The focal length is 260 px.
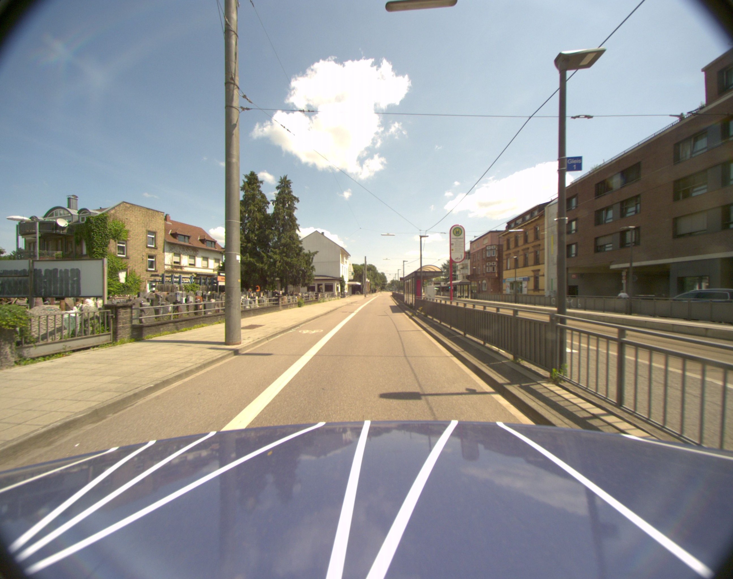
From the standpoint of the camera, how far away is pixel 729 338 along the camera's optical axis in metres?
8.05

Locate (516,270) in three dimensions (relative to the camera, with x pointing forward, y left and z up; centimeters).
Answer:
(4522, -2606, 384)

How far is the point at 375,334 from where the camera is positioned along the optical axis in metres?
9.73

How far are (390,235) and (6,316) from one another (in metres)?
29.4

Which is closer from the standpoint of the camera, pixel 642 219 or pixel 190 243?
pixel 642 219

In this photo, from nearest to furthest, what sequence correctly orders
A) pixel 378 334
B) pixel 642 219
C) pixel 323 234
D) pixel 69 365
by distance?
pixel 69 365 → pixel 378 334 → pixel 642 219 → pixel 323 234

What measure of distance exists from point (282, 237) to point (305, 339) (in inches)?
957

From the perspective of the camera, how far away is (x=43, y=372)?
488cm

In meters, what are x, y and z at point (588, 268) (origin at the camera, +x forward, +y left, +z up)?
(32.61, -27.93, 2.99)

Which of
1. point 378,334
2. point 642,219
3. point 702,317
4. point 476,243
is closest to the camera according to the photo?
point 378,334

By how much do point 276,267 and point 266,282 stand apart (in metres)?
4.08

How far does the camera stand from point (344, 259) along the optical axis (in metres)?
56.3

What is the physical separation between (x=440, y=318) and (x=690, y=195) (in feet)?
81.6

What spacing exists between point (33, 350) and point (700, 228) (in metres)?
34.0

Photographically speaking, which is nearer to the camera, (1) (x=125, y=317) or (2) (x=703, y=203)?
(1) (x=125, y=317)

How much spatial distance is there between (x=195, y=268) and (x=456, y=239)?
42.3m

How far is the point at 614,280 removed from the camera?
3249 centimetres

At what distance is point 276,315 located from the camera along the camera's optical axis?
15686 millimetres

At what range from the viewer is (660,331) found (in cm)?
1009

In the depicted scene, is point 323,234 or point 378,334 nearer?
point 378,334

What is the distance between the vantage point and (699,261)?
18.6 metres

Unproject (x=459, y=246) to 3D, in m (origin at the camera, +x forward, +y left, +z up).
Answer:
(9.30, -3.31, 1.67)

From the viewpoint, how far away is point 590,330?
11.2 meters
